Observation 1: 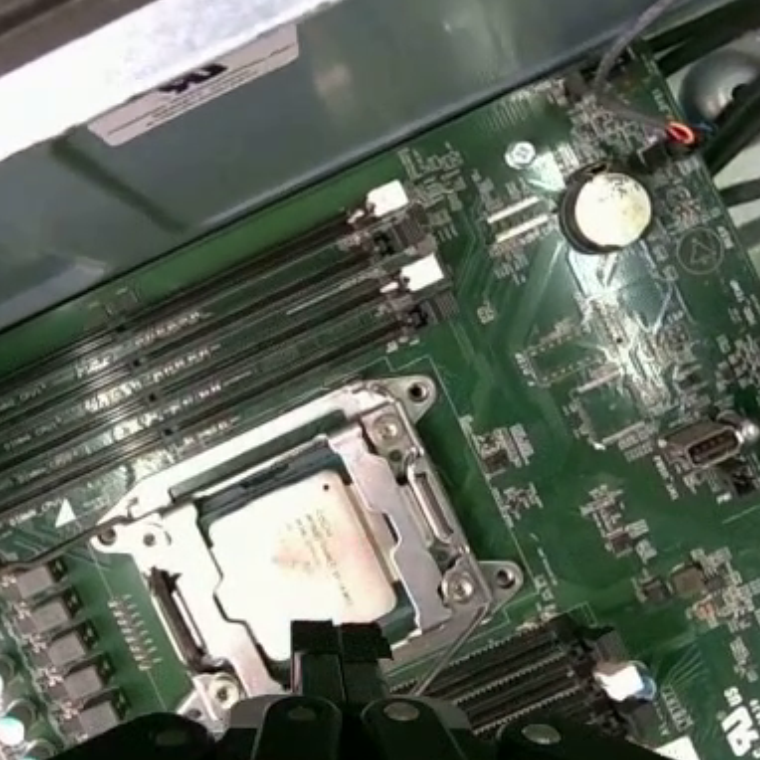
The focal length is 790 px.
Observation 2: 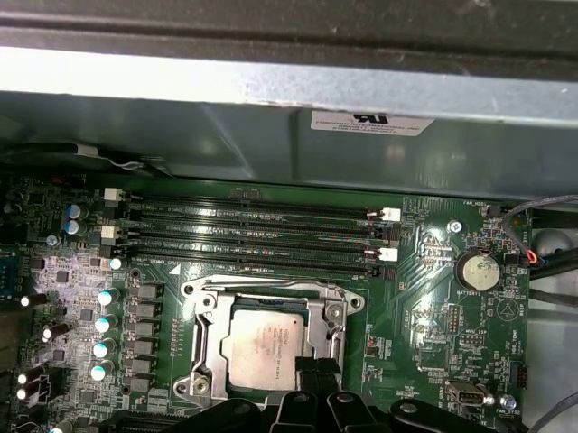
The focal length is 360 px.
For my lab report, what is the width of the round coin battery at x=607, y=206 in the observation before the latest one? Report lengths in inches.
0.9 in

